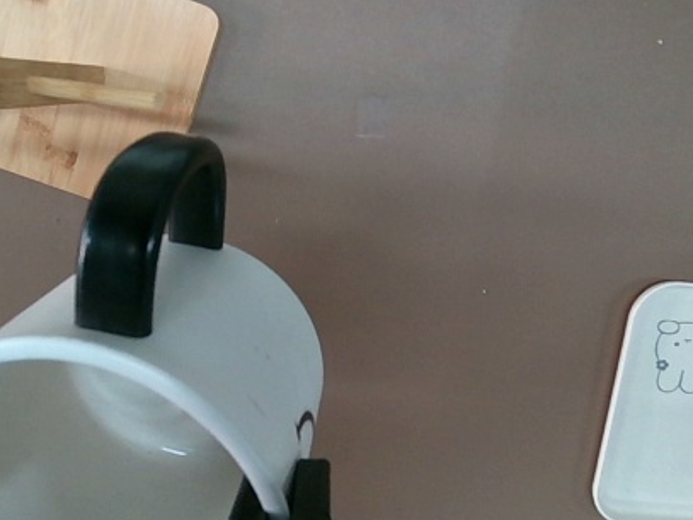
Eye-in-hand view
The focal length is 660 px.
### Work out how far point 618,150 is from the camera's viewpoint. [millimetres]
497 mm

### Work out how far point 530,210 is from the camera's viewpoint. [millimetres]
506 mm

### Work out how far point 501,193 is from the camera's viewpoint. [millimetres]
502 mm

